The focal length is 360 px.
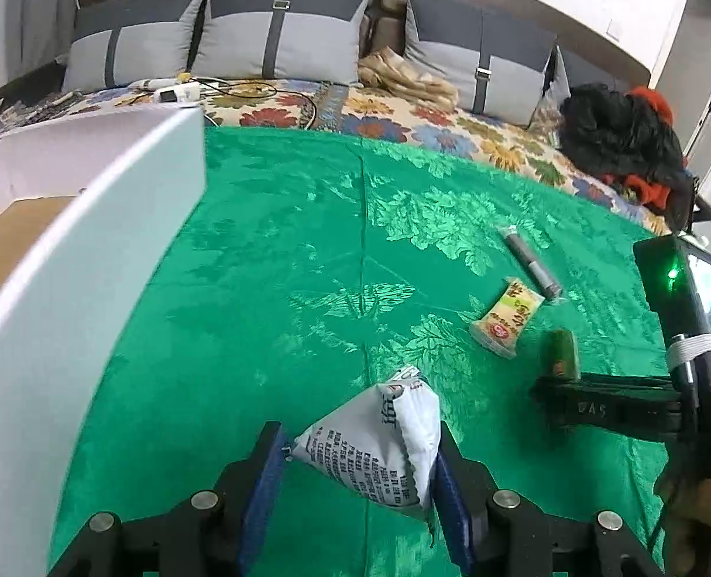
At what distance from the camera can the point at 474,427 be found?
21.7cm

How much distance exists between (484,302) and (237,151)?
35.7cm

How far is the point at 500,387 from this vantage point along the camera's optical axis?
0.244 metres

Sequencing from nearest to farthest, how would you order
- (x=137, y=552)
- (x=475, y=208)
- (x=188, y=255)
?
(x=137, y=552)
(x=188, y=255)
(x=475, y=208)

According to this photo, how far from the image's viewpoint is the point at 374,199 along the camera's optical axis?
39.4cm

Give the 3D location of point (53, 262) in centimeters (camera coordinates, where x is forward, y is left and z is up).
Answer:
(13.6, 15.2, 2.0)

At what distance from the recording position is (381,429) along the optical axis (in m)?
0.099

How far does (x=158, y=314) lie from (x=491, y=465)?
25.5 centimetres

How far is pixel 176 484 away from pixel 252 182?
322 millimetres

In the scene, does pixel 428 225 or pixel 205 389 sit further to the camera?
pixel 428 225

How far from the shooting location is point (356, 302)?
0.916ft

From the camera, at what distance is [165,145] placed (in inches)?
9.47

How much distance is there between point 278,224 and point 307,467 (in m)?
0.227

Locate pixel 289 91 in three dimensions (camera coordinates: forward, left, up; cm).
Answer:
(93.0, 18.6, 58.2)

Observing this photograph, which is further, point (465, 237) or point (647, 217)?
point (647, 217)

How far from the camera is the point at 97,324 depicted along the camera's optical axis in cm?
18.6

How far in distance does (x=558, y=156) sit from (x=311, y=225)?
3.549ft

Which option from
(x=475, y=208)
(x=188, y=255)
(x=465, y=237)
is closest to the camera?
(x=188, y=255)

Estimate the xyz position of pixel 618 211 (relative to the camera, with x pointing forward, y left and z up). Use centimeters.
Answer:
(83.8, -76.7, 25.7)

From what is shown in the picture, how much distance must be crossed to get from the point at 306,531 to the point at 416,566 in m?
0.064

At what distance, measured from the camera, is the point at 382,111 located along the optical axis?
909mm

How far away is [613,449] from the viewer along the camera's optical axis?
216 millimetres

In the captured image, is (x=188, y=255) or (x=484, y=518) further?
(x=188, y=255)
